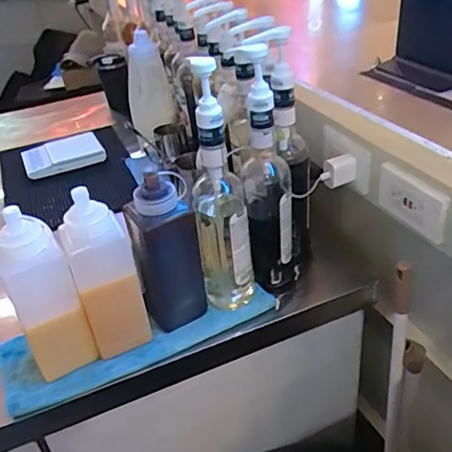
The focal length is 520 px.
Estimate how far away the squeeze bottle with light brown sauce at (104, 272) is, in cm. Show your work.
Endpoints: (76, 187), (133, 349)
Physical span ~ 22.7 cm
Span in pixels = sqrt((133 - 76)**2 + (349 - 187)**2) = 172 px
Depth = focal length * physical span / span in pixels = 520 * 22.7 / 172 = 68.6 cm
